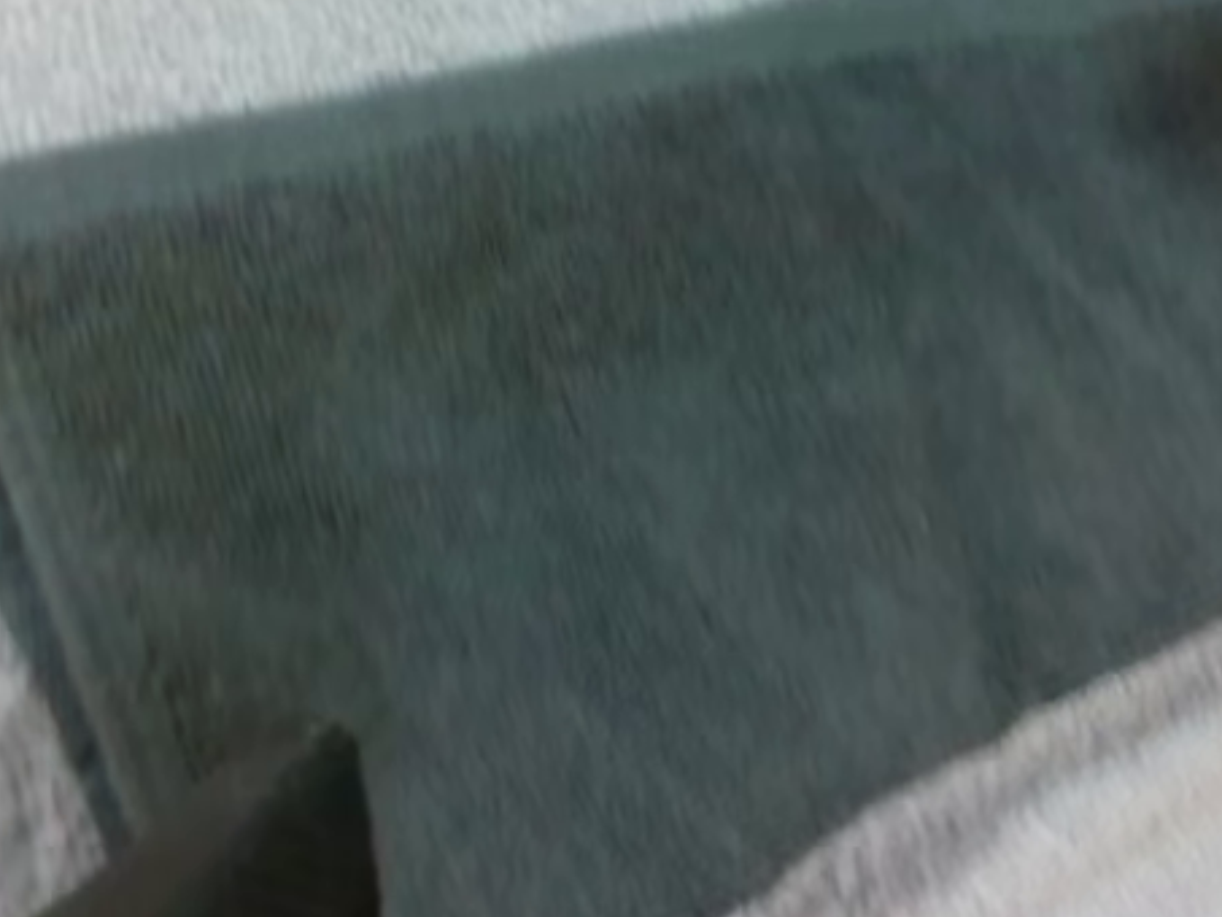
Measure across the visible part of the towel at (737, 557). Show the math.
Real size: about 14.1 cm
Edge pixels: (618, 40), (805, 849)
Apparent size = sqrt((805 - 618)^2 + (849 - 40)^2) = 830 px
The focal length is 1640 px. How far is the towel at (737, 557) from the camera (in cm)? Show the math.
Depth = focal length * real size / apparent size = 1640 * 14.1 / 830 = 27.9 cm
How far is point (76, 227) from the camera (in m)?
0.234
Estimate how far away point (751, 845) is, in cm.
26.7
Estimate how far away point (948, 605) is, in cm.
29.4
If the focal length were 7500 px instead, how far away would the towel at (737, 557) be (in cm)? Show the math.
Depth = focal length * real size / apparent size = 7500 * 14.1 / 830 = 127.4 cm
